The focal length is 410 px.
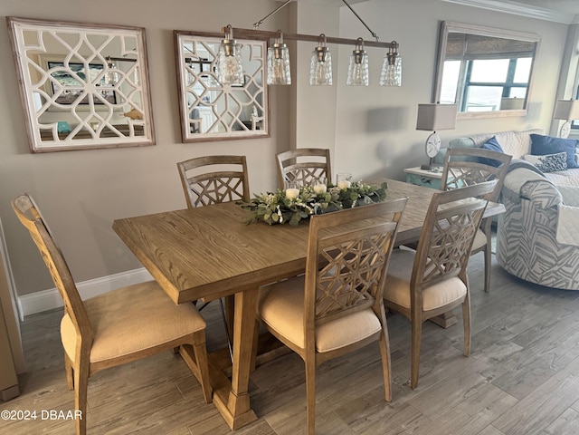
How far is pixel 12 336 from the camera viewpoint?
2098mm

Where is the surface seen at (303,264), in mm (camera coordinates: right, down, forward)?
(58, 192, 1679)

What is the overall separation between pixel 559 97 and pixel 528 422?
5.96 meters

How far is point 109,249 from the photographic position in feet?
9.64

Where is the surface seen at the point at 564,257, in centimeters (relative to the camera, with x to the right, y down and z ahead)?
(197, 29, 291)

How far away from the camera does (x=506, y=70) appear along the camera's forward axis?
527cm

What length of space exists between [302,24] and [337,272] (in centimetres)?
227

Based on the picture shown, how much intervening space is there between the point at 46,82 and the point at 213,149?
1.14 m

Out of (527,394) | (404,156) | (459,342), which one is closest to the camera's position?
(527,394)

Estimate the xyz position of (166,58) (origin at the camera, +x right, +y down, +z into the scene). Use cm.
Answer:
(-85, -109, 279)

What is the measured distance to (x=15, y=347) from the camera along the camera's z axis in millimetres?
2125

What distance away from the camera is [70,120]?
258cm

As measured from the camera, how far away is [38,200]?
2.60 metres

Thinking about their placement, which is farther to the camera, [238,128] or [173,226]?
[238,128]

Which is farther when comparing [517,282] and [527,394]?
[517,282]

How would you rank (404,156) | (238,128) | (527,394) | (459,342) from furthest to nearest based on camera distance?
(404,156), (238,128), (459,342), (527,394)

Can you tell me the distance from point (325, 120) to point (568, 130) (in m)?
4.75

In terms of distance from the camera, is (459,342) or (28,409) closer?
(28,409)

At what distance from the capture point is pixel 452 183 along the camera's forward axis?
3.11 m

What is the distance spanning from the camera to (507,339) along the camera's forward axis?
2504mm

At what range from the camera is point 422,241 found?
1.91 m

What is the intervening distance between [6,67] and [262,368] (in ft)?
7.36

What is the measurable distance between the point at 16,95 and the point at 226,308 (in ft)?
5.76
